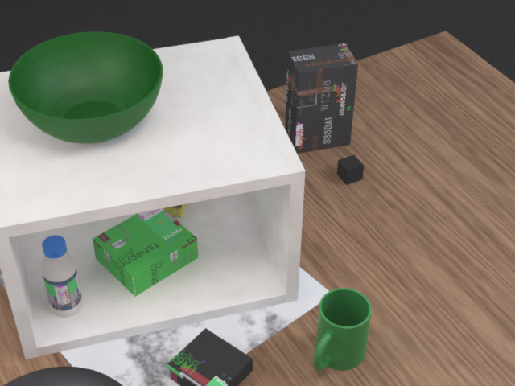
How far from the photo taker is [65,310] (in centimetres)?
122.4

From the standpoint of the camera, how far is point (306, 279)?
131.2cm

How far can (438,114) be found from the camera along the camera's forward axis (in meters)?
1.604

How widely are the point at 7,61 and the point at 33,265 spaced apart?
2.009 metres

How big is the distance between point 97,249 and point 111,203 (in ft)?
0.775

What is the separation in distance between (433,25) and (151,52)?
2.352 m

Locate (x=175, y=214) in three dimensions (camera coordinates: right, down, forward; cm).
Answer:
(-12.5, 3.3, 137.4)

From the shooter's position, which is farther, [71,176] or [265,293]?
[265,293]

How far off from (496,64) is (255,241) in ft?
6.785

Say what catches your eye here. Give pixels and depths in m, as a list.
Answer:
- box (209, 363): 1.167 m
- block (350, 170): 1.446 m

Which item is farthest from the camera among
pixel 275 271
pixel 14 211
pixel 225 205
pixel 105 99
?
pixel 225 205

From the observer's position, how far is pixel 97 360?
1.203 meters

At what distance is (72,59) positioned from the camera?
1.212 meters

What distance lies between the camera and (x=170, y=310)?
1.245 metres

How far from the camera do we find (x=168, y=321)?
1.234m

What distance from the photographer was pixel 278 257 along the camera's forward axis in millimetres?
1274

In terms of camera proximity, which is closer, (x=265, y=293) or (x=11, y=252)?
(x=11, y=252)

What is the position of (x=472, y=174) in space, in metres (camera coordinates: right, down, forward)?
(0.355, -0.031, 1.487)
